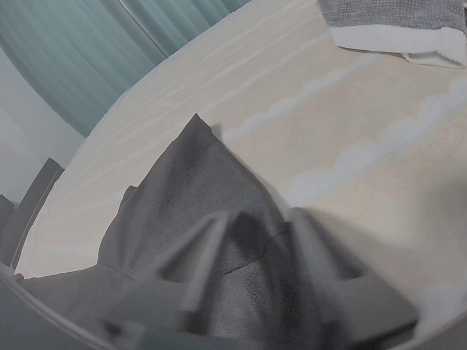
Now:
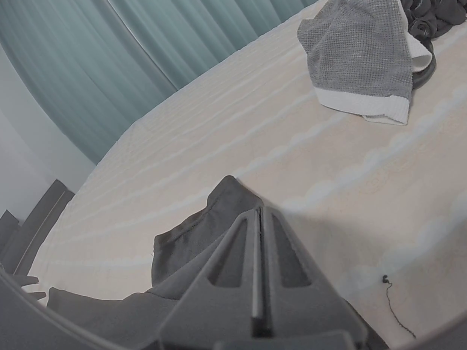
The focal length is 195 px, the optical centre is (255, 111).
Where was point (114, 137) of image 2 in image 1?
[105, 111]
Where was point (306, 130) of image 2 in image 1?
[322, 77]
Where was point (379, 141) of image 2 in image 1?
[435, 86]
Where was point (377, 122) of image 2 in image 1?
[425, 64]
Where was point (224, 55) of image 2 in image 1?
[218, 19]
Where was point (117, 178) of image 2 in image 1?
[99, 150]
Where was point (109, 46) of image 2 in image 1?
[96, 15]
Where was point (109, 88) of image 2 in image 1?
[98, 59]
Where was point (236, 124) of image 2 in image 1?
[228, 79]
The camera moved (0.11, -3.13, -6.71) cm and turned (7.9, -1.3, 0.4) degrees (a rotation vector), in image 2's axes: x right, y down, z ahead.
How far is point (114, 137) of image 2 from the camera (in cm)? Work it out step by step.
Match in image 1: (105, 111)
Lens distortion: too large to triangulate
Estimated depth ≈ 181.5 cm
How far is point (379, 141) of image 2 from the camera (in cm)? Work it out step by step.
Match in image 1: (435, 86)
Lens distortion: too large to triangulate
Estimated depth ≈ 16.1 cm
